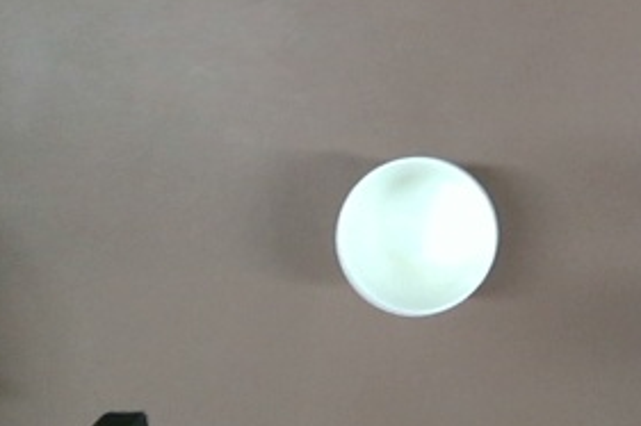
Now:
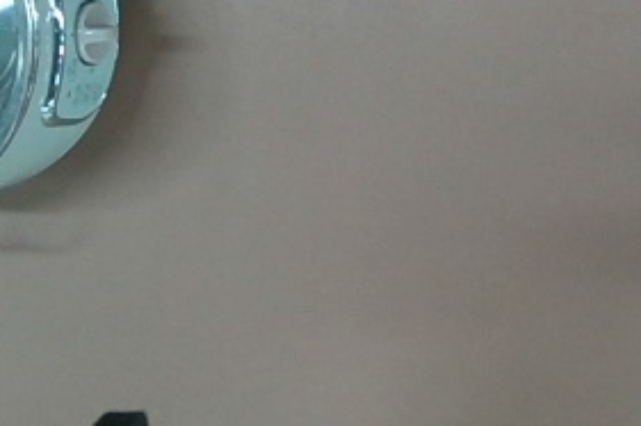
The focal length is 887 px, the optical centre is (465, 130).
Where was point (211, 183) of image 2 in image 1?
out of view
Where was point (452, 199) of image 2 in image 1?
out of view
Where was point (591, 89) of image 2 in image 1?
out of view
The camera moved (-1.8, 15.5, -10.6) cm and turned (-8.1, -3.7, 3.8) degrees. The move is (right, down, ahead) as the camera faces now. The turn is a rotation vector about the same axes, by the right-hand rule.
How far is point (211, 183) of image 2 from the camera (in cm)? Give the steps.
Same point in image 1: out of view, so can't triangulate
Estimated depth ~ 65.9 cm
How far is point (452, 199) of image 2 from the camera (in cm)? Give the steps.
Same point in image 1: out of view, so can't triangulate
Estimated depth ~ 65.8 cm
